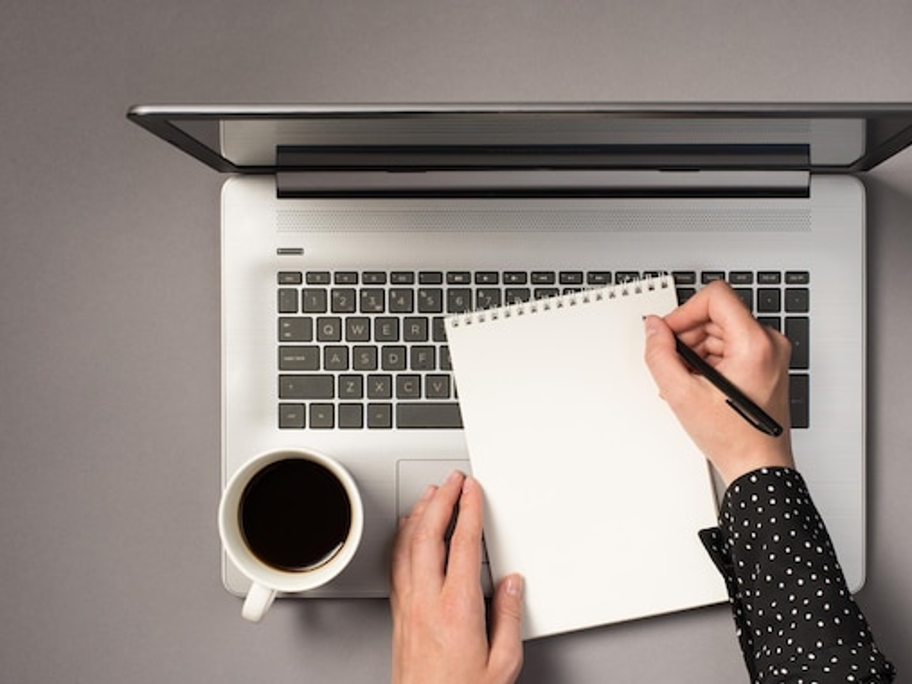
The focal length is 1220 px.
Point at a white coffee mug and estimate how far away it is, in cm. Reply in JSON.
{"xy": [290, 524], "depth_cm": 74.1}
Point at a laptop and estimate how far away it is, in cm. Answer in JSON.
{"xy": [502, 240], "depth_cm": 75.5}
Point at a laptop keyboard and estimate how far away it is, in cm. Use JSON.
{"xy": [407, 350], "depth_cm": 75.3}
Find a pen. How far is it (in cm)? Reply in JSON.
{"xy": [729, 391], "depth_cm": 70.2}
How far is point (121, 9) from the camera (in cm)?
77.9
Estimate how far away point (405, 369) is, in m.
0.75
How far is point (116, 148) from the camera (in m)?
0.78
